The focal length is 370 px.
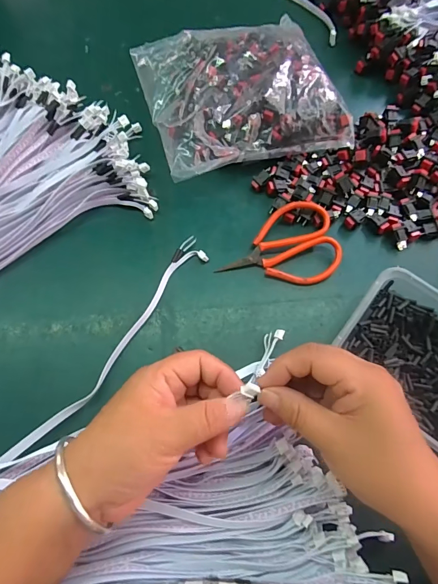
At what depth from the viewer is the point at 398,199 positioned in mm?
371

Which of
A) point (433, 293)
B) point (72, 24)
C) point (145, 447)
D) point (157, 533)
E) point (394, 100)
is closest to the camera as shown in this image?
point (145, 447)

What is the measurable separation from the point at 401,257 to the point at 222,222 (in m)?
0.181

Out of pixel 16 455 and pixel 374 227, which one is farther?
pixel 374 227

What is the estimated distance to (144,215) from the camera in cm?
36.7

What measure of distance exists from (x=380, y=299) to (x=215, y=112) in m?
0.231

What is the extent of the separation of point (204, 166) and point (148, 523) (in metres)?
0.300

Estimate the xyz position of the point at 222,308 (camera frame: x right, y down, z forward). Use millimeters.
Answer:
(3, 16, 341)

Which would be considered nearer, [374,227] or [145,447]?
[145,447]

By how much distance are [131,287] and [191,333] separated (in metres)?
0.070

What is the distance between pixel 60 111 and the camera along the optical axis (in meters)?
0.371

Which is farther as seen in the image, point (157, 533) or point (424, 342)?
point (424, 342)

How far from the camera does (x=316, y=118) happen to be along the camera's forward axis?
14.30 inches

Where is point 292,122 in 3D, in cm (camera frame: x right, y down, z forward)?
(7.2, -16.6, 35.9)

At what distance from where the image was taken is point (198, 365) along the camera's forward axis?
0.244 meters

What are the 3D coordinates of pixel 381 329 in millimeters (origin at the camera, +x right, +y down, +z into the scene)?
(136, 31, 308)

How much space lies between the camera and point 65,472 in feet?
0.669

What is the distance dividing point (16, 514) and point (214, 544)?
0.137 m

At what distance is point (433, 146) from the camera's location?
1.262 feet

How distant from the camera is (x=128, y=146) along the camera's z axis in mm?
395

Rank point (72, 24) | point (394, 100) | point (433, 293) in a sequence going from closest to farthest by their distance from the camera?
1. point (433, 293)
2. point (394, 100)
3. point (72, 24)

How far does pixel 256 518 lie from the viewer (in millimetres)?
261

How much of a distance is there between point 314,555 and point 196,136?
34.8 centimetres
